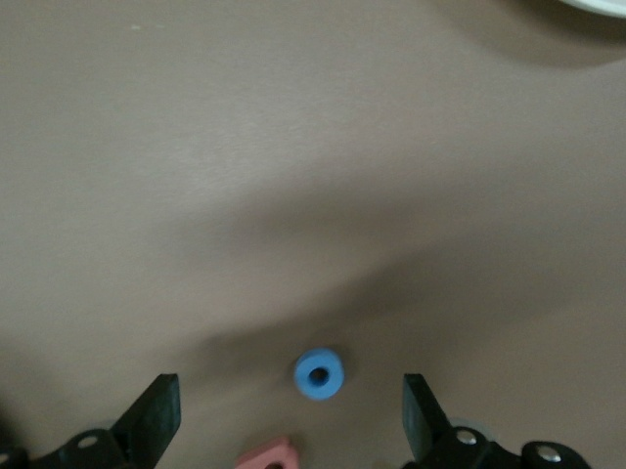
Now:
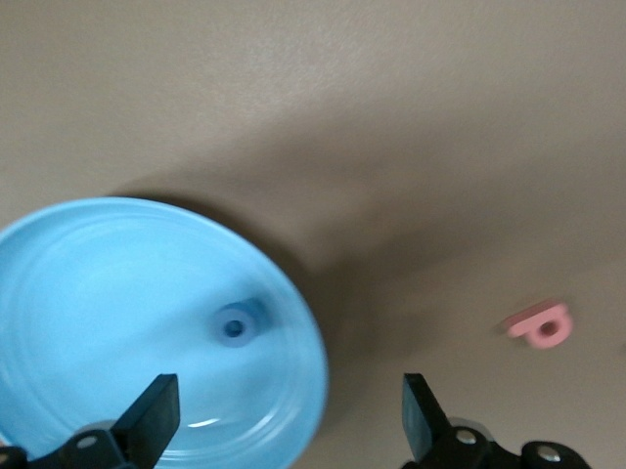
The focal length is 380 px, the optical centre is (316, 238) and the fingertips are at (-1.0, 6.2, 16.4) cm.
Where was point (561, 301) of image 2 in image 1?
[288, 439]
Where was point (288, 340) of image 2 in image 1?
out of view
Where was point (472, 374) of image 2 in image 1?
out of view
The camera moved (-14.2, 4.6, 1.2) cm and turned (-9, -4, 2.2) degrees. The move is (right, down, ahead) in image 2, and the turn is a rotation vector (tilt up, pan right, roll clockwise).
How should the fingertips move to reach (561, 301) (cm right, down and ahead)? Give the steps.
Same point in image 1: (288, 439)
Lens distortion: small
Without the rotation = (288, 439) rotated by (9, 4, -2.2) degrees = (322, 368)
Parallax in x = 322 − 561 = -239 px
Pixels from centre = 322 − 316 = 6 px
Depth = (focal length × move right − pixels from centre × move ahead) ÷ parallax = (380 × (-14.2) − 6 × 1.2) ÷ (-239) = (-5396 − 7.2) ÷ (-239) = -5403.2 ÷ (-239) = 22.6 cm
Right of the camera ≈ 14.8 cm
Down from the camera ≈ 3.8 cm
Offset = (right, down, depth) − fingertips = (14.8, 3.8, 22.6) − (-1.0, 6.2, 16.4) = (15.8, -2.4, 6.2) cm
Between the fingers? no
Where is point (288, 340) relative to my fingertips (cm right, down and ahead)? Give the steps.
Same point in image 1: out of view, so can't triangulate
Depth by eye ≈ 21.4 cm
Right of the camera = (x − centre x) × depth ÷ focal length = (288 − 316) × 21.4 ÷ 380 = -1.6 cm
Down from the camera = (y − centre y) × depth ÷ focal length = (340 − 238) × 21.4 ÷ 380 = 5.7 cm
Offset = (right, down, depth) − fingertips = (-1.6, 5.7, 21.4) − (-1.0, 6.2, 16.4) = (-0.6, -0.5, 5.0) cm
Between the fingers? no
